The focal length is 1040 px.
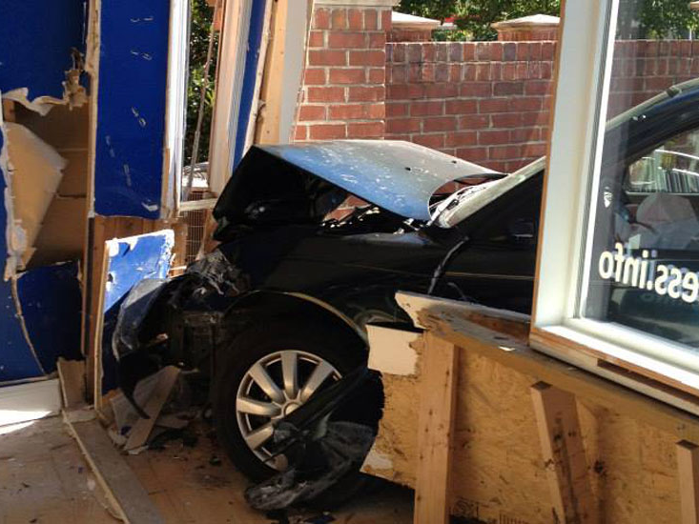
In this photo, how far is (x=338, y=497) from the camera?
433cm

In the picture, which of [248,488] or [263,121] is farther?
[263,121]

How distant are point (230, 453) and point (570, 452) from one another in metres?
1.82

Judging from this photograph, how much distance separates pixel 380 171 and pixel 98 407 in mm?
1906

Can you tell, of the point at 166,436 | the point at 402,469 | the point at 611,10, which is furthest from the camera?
the point at 166,436

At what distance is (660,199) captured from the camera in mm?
3149

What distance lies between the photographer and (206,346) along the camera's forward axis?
500cm

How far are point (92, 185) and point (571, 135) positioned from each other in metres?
2.97

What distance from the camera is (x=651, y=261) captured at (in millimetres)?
2918

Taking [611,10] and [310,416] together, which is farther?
[310,416]

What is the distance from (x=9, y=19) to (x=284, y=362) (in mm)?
2248

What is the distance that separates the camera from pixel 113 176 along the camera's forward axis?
5.38m

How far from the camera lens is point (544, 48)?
8.95m

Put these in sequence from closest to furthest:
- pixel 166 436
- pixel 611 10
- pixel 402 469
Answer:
pixel 611 10
pixel 402 469
pixel 166 436

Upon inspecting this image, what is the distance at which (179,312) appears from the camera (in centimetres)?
501

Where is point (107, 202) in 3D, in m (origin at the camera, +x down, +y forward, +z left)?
(-0.31, 5.41, 1.25)

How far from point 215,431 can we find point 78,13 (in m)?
2.22

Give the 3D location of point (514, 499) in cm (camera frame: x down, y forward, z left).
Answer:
(84, 366, -58)

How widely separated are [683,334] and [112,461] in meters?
2.93

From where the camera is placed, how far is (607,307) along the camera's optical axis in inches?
121

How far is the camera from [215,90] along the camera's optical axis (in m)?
6.15

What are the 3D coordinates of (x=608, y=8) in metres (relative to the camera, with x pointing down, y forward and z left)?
(-0.74, 3.02, -0.75)

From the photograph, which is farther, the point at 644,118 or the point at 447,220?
the point at 447,220
